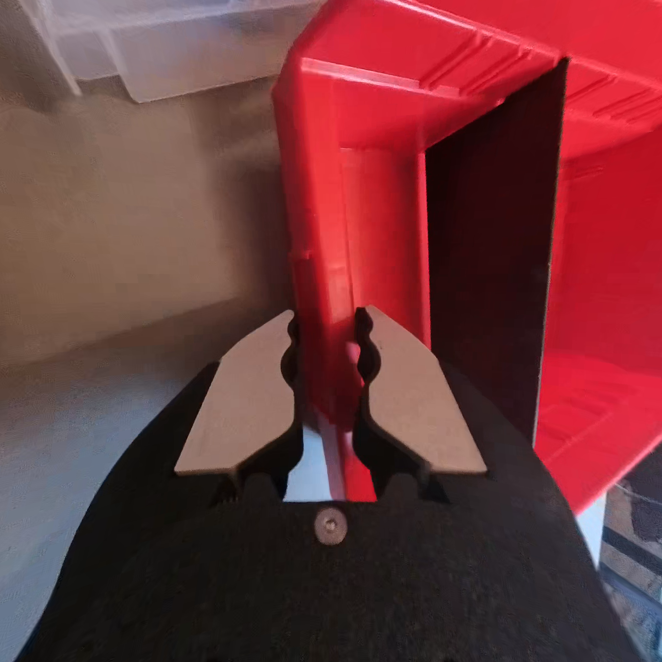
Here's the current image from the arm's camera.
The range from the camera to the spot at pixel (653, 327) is 0.23 m.
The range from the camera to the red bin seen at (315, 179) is 0.11 m.
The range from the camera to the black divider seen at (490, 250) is 0.15 m.
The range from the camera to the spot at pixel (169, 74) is 0.12 m.
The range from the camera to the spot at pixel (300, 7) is 0.12 m.
